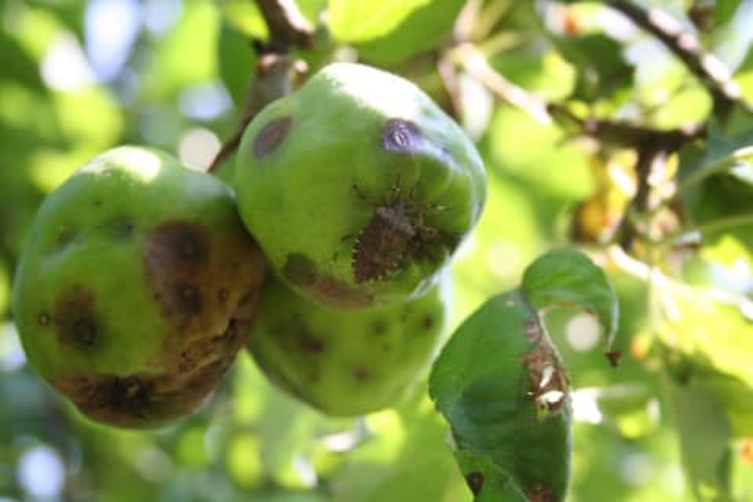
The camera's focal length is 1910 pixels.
Input: So how far away from us is the green apple at 135,287 in this picture (mm)?
Output: 284
Input: Work out how far the spot at 363,7 is from the camera's viewpoint. Use mm.
Output: 325
Input: Checking: how far is the fruit cluster at 215,242 from the green apple at 135,287 (mm)?
Output: 16
Input: Depth reading at the second green apple at 356,185 (mm)?
Output: 271
Input: Which is closer to where the photo was taken from, the fruit cluster or the spot at 727,360?
Output: fruit cluster
Input: Distance of the brown marmorated stink bug at 391,236 from the lens (mm)?
Output: 275
Input: Could you estimate how far the spot at 87,294 is from the camera (mm)?
Output: 283
Input: Give me the range from the camera to the spot at 127,165. Use mm.
Output: 292
